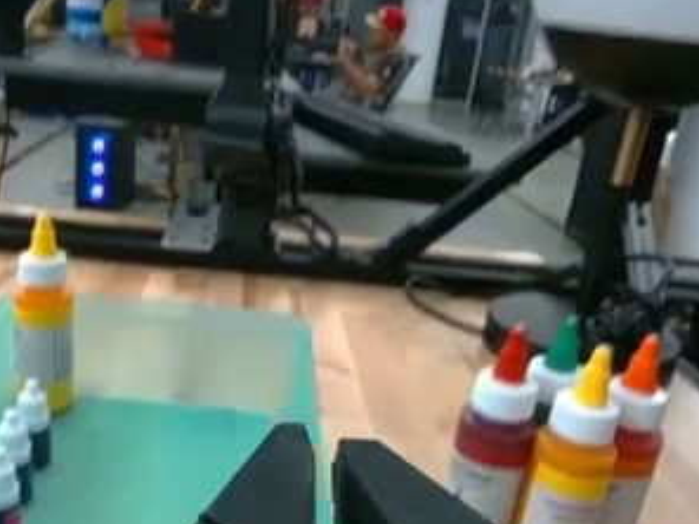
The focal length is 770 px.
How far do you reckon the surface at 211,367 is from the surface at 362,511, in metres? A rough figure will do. 0.46 metres
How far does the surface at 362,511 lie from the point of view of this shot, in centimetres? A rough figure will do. 8 centimetres
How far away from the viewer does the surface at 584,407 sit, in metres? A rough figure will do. 0.38 metres
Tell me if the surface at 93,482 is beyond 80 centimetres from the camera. no
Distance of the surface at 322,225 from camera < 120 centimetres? yes
